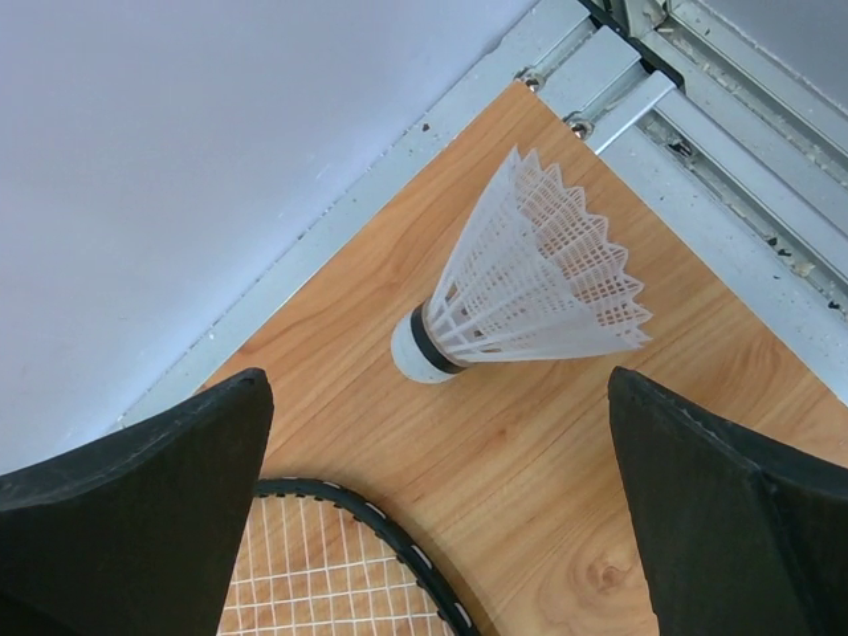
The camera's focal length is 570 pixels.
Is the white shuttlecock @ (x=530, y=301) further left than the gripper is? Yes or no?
No.
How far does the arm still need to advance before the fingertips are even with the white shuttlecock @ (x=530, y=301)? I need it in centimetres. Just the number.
2.5
